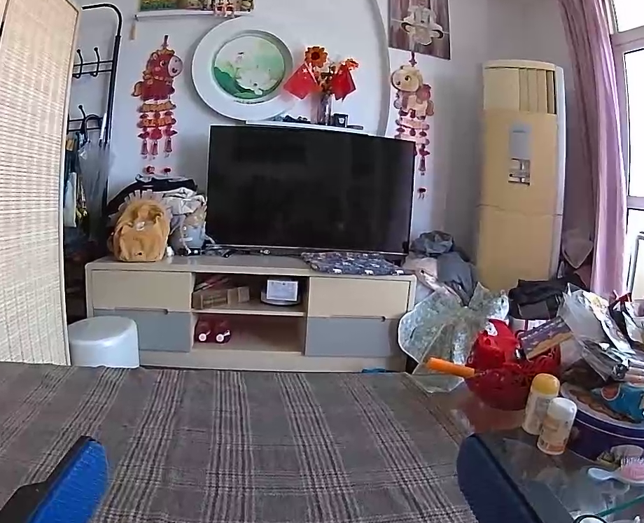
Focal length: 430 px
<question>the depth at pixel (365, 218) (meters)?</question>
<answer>2.3m</answer>
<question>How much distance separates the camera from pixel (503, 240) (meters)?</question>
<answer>2.1m</answer>
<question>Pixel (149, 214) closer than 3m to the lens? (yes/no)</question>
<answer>Yes</answer>
